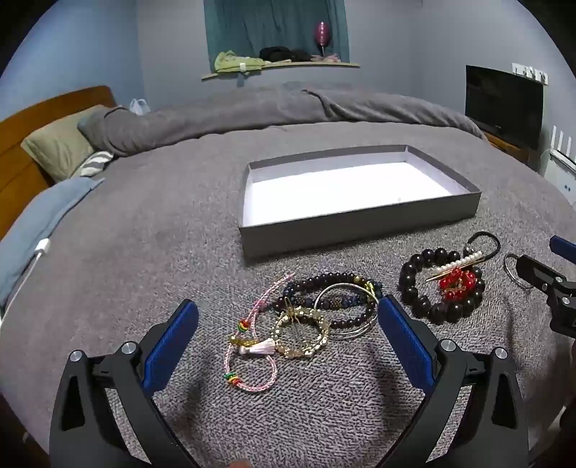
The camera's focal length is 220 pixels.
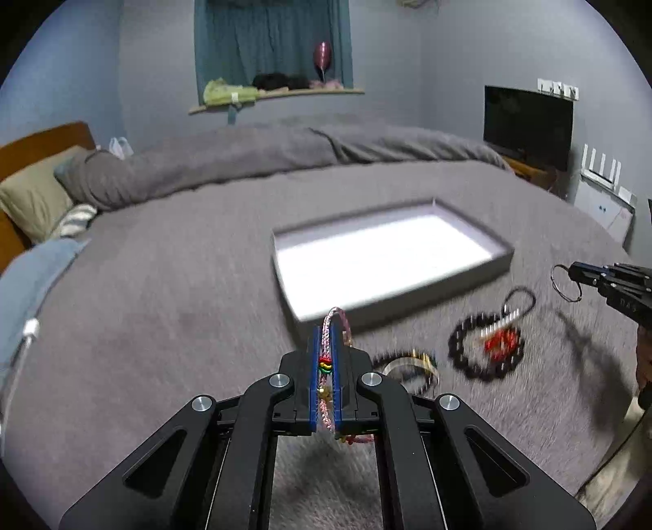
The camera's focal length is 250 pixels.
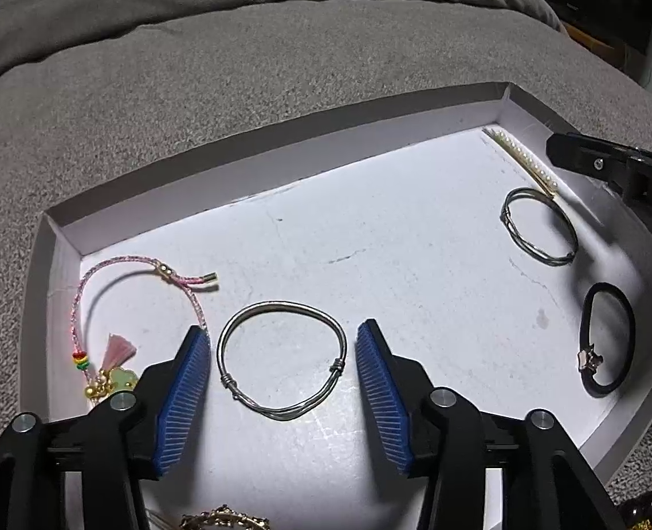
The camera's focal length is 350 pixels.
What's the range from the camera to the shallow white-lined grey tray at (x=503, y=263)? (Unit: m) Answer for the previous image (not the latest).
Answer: Around 0.267 m.
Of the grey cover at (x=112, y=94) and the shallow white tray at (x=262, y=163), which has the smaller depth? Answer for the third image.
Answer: The shallow white tray is closer.
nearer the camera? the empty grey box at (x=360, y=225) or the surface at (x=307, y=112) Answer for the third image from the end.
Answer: Going with the empty grey box at (x=360, y=225).
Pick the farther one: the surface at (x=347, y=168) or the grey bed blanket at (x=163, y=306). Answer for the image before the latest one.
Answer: I think the surface at (x=347, y=168).
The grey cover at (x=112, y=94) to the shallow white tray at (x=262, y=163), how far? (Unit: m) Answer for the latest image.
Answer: Best guess: 0.210 m.
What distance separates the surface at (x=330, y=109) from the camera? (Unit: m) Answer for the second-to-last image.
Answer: Approximately 2.011 m.
